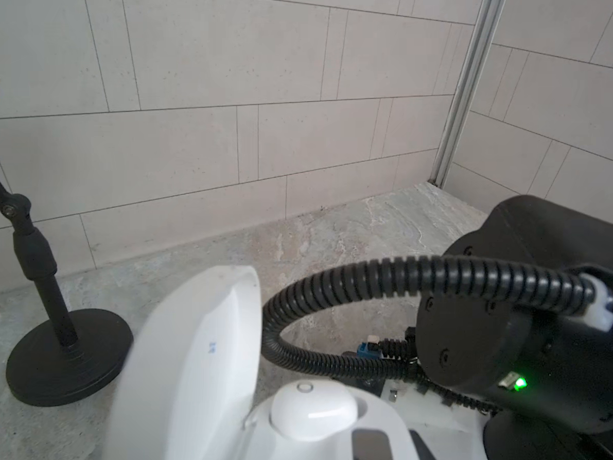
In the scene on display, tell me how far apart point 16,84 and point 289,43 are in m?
0.347

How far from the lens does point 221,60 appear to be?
1.668 ft

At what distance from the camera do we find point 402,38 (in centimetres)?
66.4

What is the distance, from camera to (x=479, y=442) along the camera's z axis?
17.6 centimetres

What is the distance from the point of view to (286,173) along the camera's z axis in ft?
2.173

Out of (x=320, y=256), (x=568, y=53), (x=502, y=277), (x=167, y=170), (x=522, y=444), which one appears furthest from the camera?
(x=568, y=53)

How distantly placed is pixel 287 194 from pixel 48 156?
368 mm

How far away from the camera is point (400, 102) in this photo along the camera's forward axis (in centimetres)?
73.8

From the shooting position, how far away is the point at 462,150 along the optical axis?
86.6 cm

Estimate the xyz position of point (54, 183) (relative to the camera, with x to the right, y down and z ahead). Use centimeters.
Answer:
(-32.1, -5.5, 46.4)

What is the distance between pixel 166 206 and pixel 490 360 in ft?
1.783

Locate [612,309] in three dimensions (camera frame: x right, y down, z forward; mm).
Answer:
(82, 20, 87)

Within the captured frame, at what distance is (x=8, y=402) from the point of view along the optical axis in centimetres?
34.5

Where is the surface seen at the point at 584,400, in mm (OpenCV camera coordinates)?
(90, 51, 103)

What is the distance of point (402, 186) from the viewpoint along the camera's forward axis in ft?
2.886

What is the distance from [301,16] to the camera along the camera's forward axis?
1.779 ft

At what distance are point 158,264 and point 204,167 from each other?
15.8 centimetres

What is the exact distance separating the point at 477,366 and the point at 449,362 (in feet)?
0.050

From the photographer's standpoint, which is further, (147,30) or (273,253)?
(273,253)

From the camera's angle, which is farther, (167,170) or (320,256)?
(320,256)

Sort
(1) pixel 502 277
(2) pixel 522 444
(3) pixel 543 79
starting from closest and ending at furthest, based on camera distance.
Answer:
(1) pixel 502 277 → (2) pixel 522 444 → (3) pixel 543 79

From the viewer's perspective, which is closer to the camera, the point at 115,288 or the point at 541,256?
the point at 541,256

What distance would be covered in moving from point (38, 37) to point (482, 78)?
802mm
